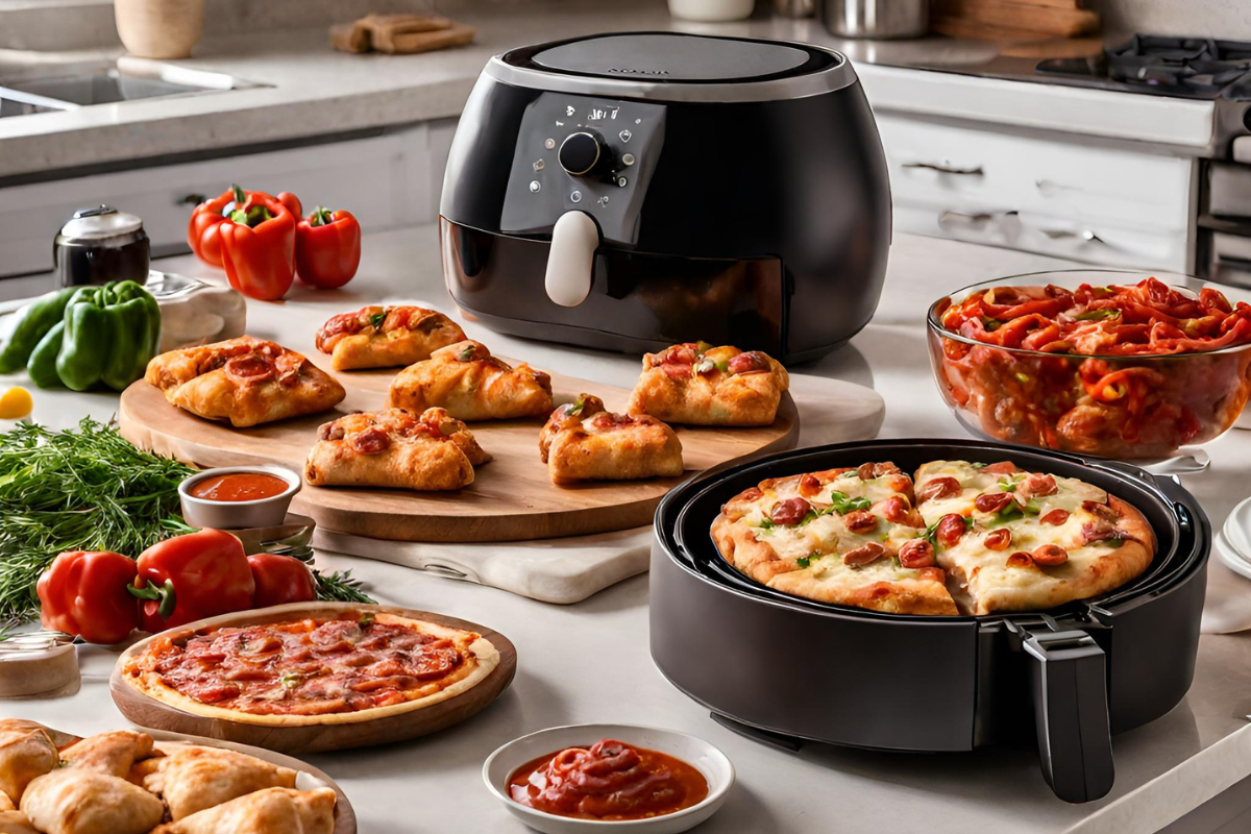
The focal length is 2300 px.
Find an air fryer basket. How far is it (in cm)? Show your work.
Location: (933, 653)
Edge pixels: (652, 615), (1196, 649)
Span in the image = sqrt((1196 - 652)^2 + (649 - 615)^2) = 545 px
Physical span ≈ 23.7 cm
Distance = focal length * physical span / span in the image = 2300 * 23.7 / 545 = 100.0 cm
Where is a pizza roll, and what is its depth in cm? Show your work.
Location: (244, 382)
Edge pixels: (146, 374), (344, 392)
Span in the image = sqrt((344 - 146)^2 + (392 - 374)^2) = 199 px
Physical span ≈ 12.5 cm
Distance = focal length * physical span / span in the image = 2300 * 12.5 / 199 = 144.5 cm
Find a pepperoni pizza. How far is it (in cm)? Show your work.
Location: (933, 537)
Edge pixels: (712, 533), (1155, 544)
Span in the image = sqrt((1155 - 712)^2 + (544 - 533)^2) = 443 px
Physical span ≈ 20.6 cm
Distance = focal length * physical span / span in the image = 2300 * 20.6 / 443 = 107.0 cm
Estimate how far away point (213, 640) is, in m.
1.101
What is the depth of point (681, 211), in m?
1.518
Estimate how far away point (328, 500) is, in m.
1.304
